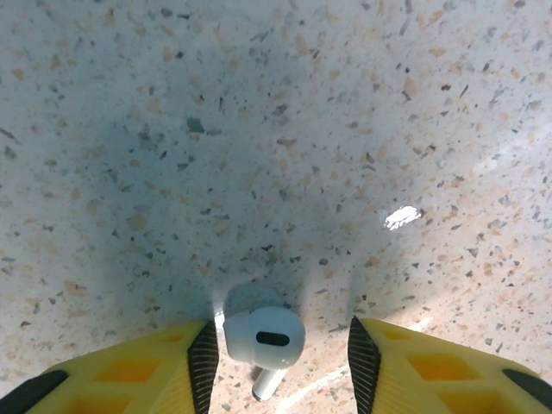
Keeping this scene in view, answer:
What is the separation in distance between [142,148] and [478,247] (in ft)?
0.30

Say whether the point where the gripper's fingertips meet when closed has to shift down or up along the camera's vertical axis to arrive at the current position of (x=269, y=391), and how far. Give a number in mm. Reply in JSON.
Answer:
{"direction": "down", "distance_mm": 18}

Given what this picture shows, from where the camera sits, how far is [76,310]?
0.09 metres

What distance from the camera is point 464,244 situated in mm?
95

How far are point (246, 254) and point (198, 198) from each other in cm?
1.9

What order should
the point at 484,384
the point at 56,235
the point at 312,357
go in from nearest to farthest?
the point at 484,384, the point at 56,235, the point at 312,357

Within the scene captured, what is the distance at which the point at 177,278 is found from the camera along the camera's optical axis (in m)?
0.09

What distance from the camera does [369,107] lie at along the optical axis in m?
0.08

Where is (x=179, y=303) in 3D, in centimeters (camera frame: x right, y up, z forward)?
(-2.6, -2.4, 8.9)

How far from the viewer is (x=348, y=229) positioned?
0.290 ft

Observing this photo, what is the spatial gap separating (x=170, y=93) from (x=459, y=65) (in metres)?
0.07

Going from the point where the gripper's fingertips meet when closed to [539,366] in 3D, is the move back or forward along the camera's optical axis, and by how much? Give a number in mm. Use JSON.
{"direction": "forward", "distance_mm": 21}

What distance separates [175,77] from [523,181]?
9.3cm

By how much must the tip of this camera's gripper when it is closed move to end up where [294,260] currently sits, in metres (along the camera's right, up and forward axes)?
(0.003, 0.021, -0.004)

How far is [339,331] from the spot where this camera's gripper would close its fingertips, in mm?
18

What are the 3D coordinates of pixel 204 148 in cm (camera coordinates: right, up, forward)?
(-1.7, 1.4, 7.7)

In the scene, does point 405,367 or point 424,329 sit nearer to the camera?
point 405,367

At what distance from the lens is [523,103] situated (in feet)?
0.28

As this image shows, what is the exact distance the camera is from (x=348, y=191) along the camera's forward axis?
85 mm

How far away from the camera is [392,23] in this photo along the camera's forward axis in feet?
0.24

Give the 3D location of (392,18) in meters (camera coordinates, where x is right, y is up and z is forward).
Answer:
(0.025, 0.042, 0.074)

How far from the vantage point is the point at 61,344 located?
8.8 centimetres

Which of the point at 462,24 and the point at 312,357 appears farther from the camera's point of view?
the point at 312,357

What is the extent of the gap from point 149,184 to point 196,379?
4.6 centimetres

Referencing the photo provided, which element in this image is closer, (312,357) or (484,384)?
(484,384)

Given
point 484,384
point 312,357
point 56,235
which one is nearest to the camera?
point 484,384
